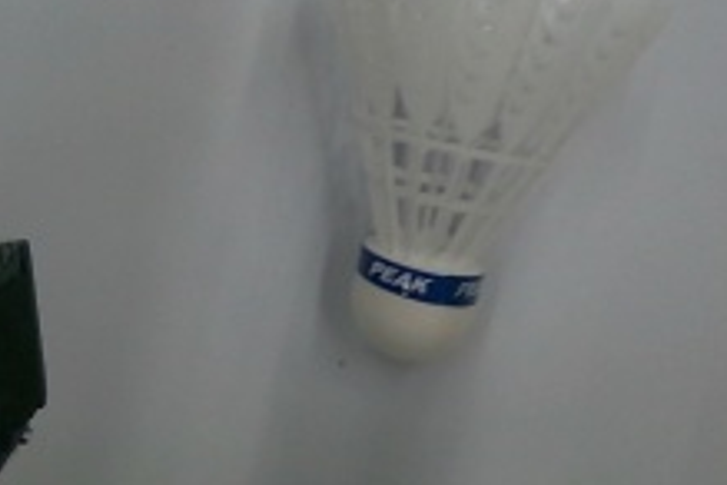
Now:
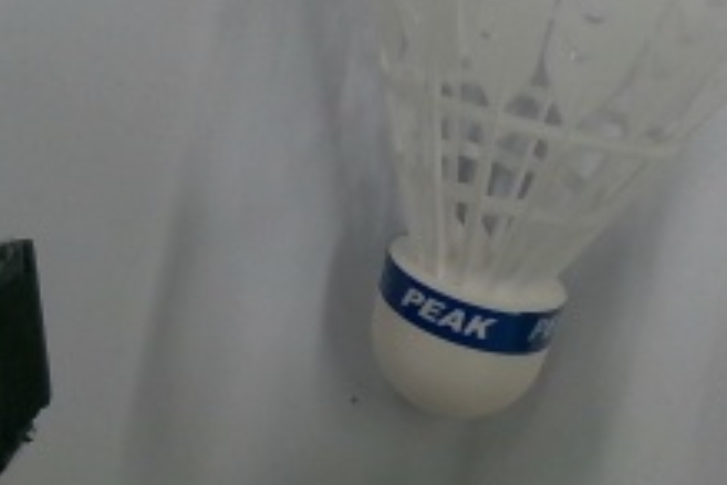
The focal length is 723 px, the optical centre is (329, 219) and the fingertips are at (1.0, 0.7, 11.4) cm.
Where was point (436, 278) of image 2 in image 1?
[392, 253]
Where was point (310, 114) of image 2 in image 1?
[311, 154]
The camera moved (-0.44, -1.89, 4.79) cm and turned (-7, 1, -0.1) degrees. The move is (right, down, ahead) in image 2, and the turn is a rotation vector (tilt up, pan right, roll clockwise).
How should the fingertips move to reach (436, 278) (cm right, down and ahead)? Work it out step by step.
Match in image 1: (392, 253)
Lens distortion: small
Corrected for the turn = (392, 253) rotated by (7, -1, 0.1) degrees = (379, 165)
Disparity in y = 165 - 278 = -113 px
Pixels from centre = 165 - 219 = -54 px
Depth = (focal length * move down - pixels from centre * move ahead) / disparity = (723 * (-1.89) - (-54) * 4.79) / (-113) = (-1366.47 - (-258.66)) / (-113) = -1107.81 / (-113) = 9.8 cm
Right of the camera = (x - centre x) * depth / focal length = (436 - 329) * 9.8 / 723 = 1.5 cm
Down from the camera = (y - centre y) * depth / focal length = (278 - 219) * 9.8 / 723 = 0.8 cm
From the fingertips = (right, down, depth) - fingertips = (1.5, 0.8, 9.8) - (1.0, 0.7, 11.4) = (0.5, 0.1, -1.6) cm
If I closed now, would that point be between the fingertips? yes
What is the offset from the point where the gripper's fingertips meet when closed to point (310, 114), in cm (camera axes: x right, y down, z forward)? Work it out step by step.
Match in image 1: (311, 154)
Lens distortion: small
Corrected for the turn = (311, 154) rotated by (7, -1, 0.1) degrees = (298, 63)
Disparity in y = 63 - 114 = -51 px
Pixels from centre = 63 - 219 = -156 px
Depth = (focal length * move down - pixels from centre * move ahead) / disparity = (723 * (-1.89) - (-156) * 4.79) / (-51) = (-1366.47 - (-747.24)) / (-51) = -619.23 / (-51) = 12.1 cm
Right of the camera = (x - centre x) * depth / focal length = (310 - 329) * 12.1 / 723 = -0.3 cm
Down from the camera = (y - centre y) * depth / focal length = (114 - 219) * 12.1 / 723 = -1.8 cm
From the fingertips = (right, down, depth) - fingertips = (-0.3, -1.8, 12.1) - (1.0, 0.7, 11.4) = (-1.3, -2.5, 0.7) cm
If I closed now, would that point be between the fingertips? no
